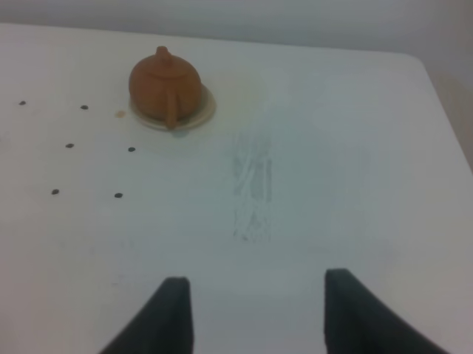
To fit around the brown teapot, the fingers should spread 9.0 centimeters.
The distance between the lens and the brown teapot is 52.8 centimeters.
